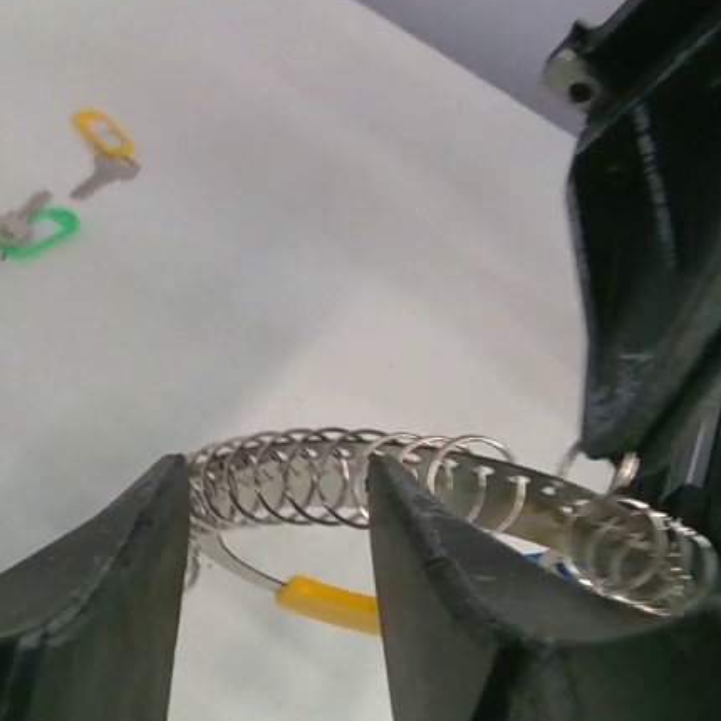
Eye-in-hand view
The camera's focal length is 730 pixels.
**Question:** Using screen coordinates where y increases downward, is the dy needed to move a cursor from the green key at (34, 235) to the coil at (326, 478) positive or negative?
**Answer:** Positive.

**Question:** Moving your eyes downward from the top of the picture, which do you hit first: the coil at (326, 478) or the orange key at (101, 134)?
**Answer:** The orange key.

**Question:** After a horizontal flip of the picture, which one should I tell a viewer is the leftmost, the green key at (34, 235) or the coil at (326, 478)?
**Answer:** The coil.

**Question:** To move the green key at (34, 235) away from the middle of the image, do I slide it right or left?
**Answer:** Left.

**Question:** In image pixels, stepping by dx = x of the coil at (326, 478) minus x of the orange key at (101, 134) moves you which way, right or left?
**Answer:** Right.

